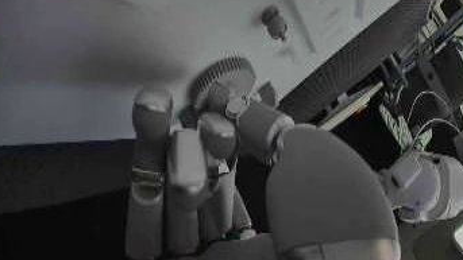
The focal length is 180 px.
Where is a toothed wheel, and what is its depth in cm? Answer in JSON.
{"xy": [235, 74], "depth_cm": 13.9}
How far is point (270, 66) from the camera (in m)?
0.184
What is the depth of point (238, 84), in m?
0.147
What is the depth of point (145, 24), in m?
0.076
